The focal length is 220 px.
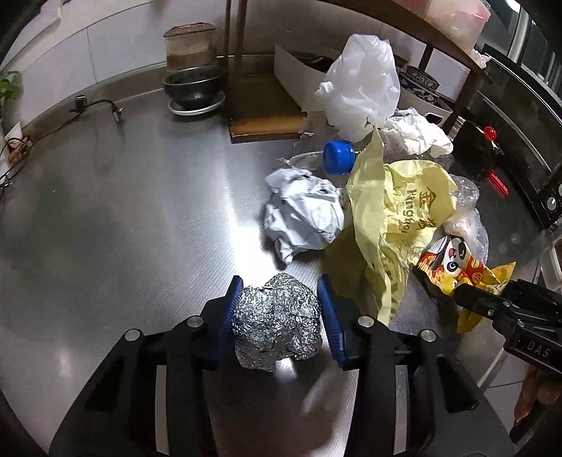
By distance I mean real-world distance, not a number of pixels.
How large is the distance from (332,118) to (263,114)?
0.118 metres

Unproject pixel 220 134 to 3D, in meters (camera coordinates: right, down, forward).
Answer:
(-0.069, -0.105, 0.221)

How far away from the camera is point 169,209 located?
0.160m

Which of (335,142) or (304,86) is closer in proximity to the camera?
(335,142)

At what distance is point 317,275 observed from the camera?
0.147 metres

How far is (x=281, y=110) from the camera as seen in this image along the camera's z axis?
252 millimetres

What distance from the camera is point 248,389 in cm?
10.1

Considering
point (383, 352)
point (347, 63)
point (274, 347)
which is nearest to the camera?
point (383, 352)

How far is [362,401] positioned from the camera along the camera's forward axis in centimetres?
3.9

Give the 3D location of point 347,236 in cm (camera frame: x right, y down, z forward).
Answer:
(5.3, 0.8, 16.7)

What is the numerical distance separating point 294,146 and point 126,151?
0.196 meters

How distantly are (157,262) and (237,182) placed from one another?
0.096 meters

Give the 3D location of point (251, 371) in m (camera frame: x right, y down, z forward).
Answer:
(-0.018, 0.086, 0.107)

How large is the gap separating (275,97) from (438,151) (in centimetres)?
22.8

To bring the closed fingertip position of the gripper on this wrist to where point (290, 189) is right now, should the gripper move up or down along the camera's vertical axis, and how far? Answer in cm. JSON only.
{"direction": "up", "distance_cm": 5.6}

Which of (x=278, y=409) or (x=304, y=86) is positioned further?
(x=304, y=86)

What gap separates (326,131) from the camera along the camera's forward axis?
171 mm

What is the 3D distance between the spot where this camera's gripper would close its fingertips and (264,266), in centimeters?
2.1

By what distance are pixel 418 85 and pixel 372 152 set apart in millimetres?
277

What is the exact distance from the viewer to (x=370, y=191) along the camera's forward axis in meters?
0.103

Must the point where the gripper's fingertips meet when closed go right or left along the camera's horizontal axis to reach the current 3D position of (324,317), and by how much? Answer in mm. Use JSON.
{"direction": "right", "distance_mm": 19}

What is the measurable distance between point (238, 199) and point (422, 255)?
0.166m

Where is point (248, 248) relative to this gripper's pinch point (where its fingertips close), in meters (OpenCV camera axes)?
(-0.023, -0.020, 0.021)

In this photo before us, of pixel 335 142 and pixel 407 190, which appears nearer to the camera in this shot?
pixel 407 190

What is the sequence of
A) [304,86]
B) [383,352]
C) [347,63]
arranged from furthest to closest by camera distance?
[304,86] → [347,63] → [383,352]

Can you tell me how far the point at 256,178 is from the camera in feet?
0.619

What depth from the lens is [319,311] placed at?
9.6 cm
